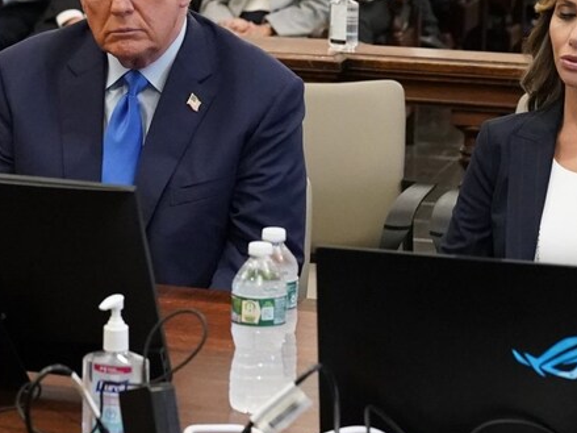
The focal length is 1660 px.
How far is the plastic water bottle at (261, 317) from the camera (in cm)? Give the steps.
Opposite edges: (261, 240), (257, 411)
True size ~ 23.3 cm
Size in pixels = sqrt((261 - 257)**2 + (411 - 240)**2) = 171 px
Distance from the camera = focal length * true size / size in pixels = 1660 * 23.3 / 171 = 226.2 cm
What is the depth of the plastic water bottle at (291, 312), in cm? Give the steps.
Opposite edges: (270, 226), (295, 377)
True size ~ 22.1 cm
Size in pixels = sqrt((295 - 270)**2 + (377 - 226)**2) = 153 px
Distance from the camera = focal length * true size / size in pixels = 1660 * 22.1 / 153 = 239.8 cm
